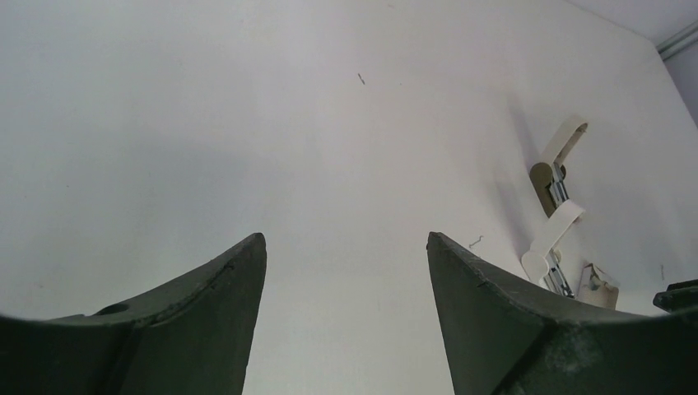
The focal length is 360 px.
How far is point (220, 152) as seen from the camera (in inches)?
10.10

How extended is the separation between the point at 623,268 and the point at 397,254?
0.300 meters

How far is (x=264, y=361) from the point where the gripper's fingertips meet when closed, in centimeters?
11.9

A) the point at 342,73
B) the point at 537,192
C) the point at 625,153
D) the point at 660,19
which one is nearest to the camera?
the point at 342,73

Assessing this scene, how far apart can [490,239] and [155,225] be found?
0.913ft

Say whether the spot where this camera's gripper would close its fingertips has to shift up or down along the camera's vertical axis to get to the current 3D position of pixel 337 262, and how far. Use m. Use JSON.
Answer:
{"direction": "down", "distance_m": 0.029}

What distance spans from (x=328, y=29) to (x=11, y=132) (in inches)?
10.35

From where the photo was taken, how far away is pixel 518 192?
1.237ft

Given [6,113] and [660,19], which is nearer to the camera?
[6,113]

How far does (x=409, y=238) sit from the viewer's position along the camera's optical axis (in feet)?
0.974

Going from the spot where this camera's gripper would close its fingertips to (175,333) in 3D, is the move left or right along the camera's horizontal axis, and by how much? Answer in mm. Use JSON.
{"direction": "left", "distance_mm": 34}

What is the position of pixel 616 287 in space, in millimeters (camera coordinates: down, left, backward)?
(94, -287, -380)

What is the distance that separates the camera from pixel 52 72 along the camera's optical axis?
23.0cm

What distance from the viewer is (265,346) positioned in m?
0.222

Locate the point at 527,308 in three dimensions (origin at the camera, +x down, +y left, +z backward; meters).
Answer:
(0.022, -0.036, -0.072)

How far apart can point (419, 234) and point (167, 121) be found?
213mm

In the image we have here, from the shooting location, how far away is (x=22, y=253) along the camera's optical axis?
0.622 feet

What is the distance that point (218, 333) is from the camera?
0.095 m

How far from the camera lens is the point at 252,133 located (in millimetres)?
273

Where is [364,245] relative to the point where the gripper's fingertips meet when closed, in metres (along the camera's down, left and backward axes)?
(0.018, -0.012, -0.127)

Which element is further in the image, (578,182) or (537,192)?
(578,182)

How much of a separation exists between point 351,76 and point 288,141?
10.3cm

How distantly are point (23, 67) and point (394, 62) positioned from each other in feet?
0.985

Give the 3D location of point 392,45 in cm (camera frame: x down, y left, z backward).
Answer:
(-16.7, -4.3, -38.1)

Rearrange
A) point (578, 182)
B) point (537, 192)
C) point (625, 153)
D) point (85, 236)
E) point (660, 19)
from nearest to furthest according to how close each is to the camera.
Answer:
1. point (85, 236)
2. point (537, 192)
3. point (578, 182)
4. point (625, 153)
5. point (660, 19)

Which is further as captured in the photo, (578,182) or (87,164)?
(578,182)

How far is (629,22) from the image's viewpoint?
2.246ft
